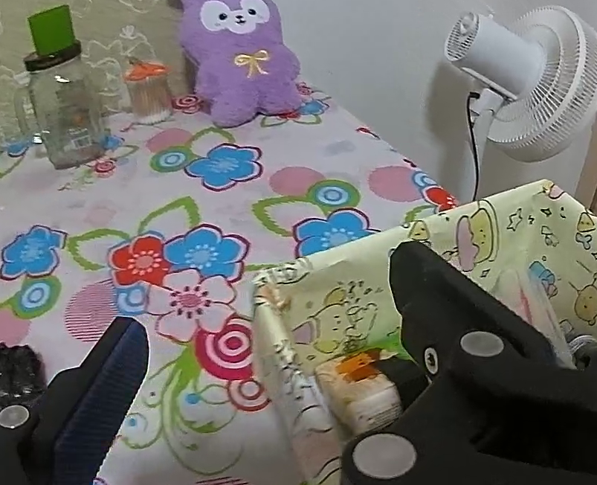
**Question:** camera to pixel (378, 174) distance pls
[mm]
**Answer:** 449 mm

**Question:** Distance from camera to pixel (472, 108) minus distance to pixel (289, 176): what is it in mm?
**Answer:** 244 mm

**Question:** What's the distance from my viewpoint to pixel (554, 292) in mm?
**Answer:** 260 mm

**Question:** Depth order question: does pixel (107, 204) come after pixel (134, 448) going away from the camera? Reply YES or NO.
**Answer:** YES

